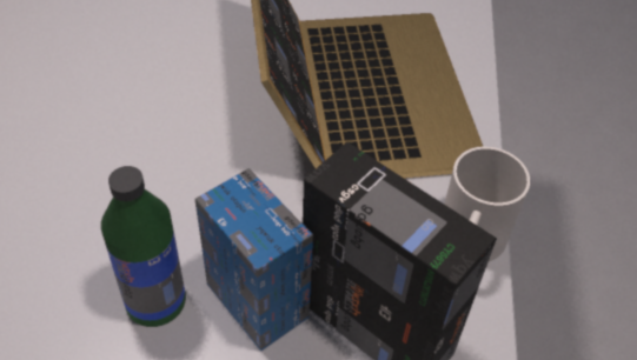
Can you measure the bottle at (x=143, y=250) to the mug at (x=490, y=185)? 40.6 centimetres
Camera-to-bottle at (x=143, y=250) range? 68.5 centimetres
camera to the mug at (x=490, y=185) distance pls 86.7 centimetres
As seen in the photo, which lies farther from the camera: the box at (x=391, y=265) or the laptop at (x=359, y=80)? The laptop
quick q: point (x=366, y=73) under 50 centimetres from the cam? Yes or no? No
Depth of point (x=431, y=187) from the viewer? 92.6 centimetres
Let me know the depth of point (x=128, y=214). 66.6 centimetres
How much more distant from the viewpoint is point (x=400, y=170) than point (x=204, y=247)? 16.3 centimetres
